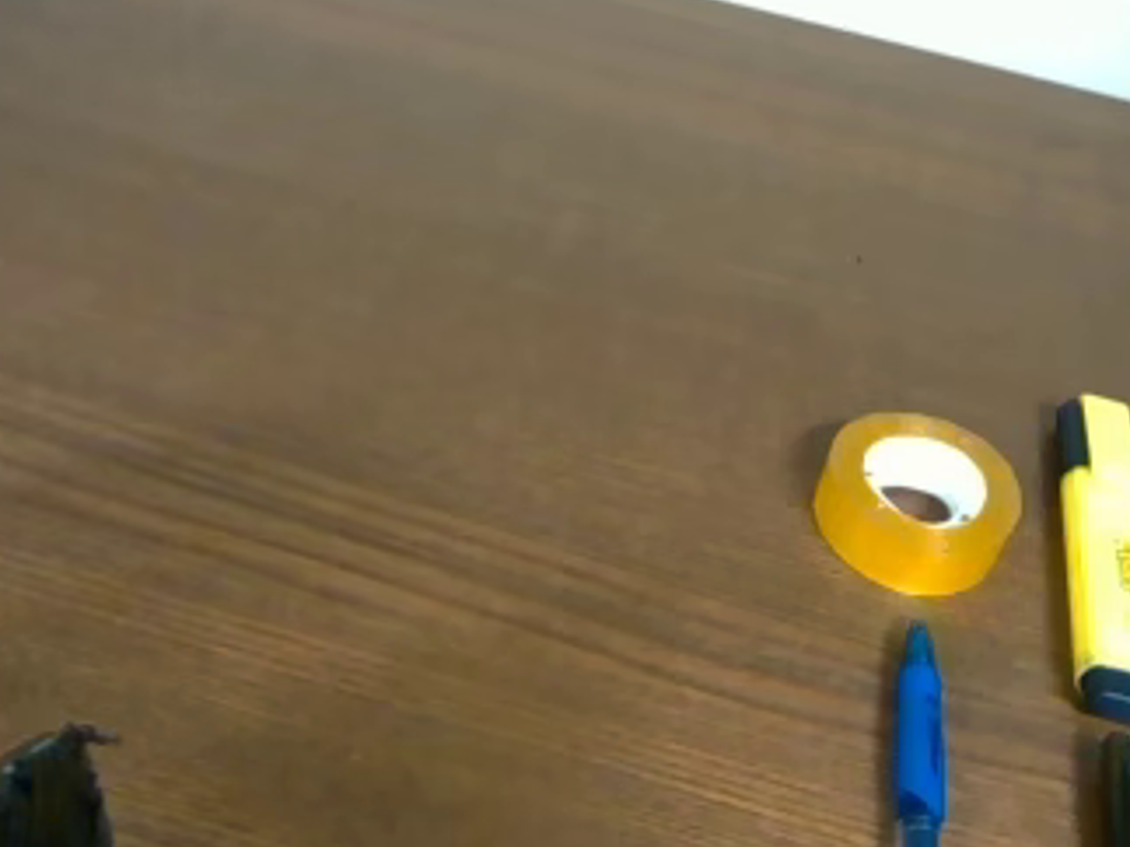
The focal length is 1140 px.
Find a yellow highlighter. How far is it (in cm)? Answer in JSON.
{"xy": [1121, 631], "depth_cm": 29.6}
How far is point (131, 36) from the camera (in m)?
0.471
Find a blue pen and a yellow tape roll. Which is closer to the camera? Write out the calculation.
Blue pen: pixel (921, 743), depth ≈ 26.5 cm
Yellow tape roll: pixel (911, 463), depth ≈ 33.1 cm
Depths: 26.5 < 33.1
Answer: blue pen
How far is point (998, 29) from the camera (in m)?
0.583
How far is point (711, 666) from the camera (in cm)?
28.3
